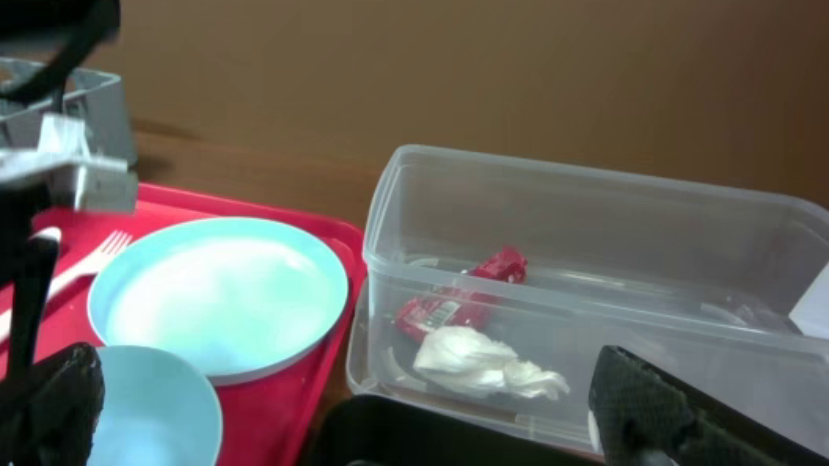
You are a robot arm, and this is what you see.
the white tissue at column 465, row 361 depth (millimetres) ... 295
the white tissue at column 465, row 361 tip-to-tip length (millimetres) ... 71
